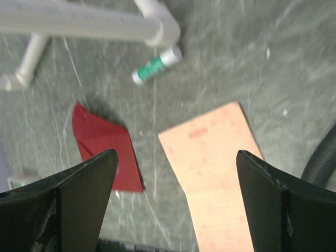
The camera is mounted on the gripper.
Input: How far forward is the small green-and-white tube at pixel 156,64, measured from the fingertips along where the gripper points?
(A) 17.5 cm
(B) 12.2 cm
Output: (A) 17.5 cm
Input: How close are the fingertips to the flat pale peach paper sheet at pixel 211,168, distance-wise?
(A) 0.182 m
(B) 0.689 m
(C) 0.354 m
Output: (A) 0.182 m
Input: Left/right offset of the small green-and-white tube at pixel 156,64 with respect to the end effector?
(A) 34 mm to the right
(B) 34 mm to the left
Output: (B) 34 mm to the left
